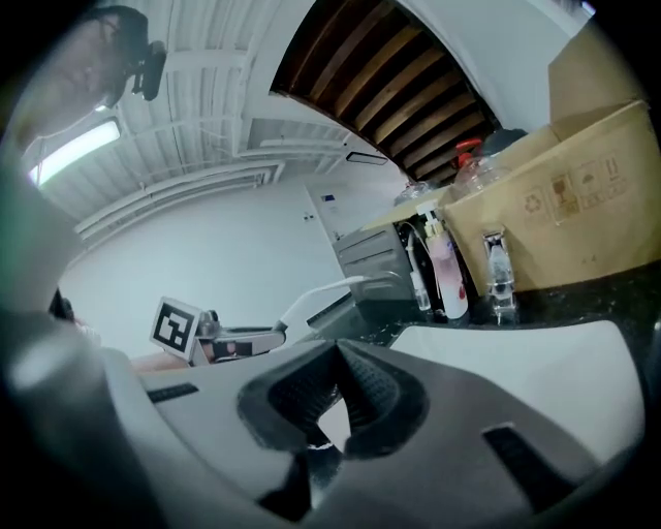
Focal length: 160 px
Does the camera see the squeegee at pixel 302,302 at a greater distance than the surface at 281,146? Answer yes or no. No.
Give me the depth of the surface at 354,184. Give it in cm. 319.0 centimetres.
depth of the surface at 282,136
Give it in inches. 61.1 inches.
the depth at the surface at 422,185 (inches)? 48.4 inches.
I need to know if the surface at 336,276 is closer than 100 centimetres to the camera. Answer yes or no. No.
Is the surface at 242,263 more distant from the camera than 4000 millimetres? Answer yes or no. No.
